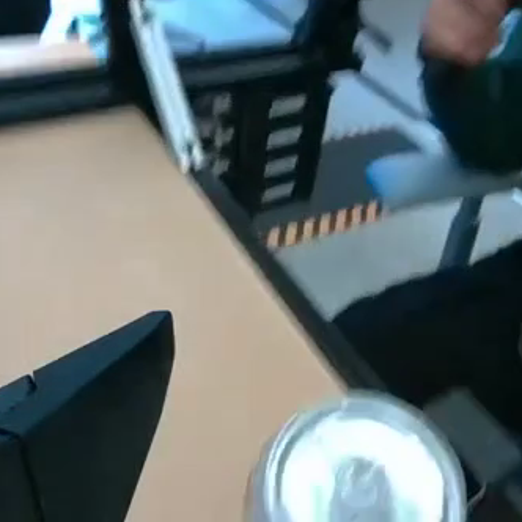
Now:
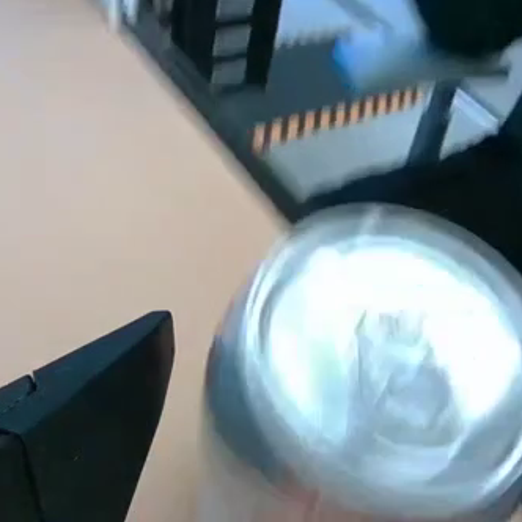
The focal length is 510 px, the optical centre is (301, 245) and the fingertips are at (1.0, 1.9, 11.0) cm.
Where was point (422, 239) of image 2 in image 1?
[383, 414]
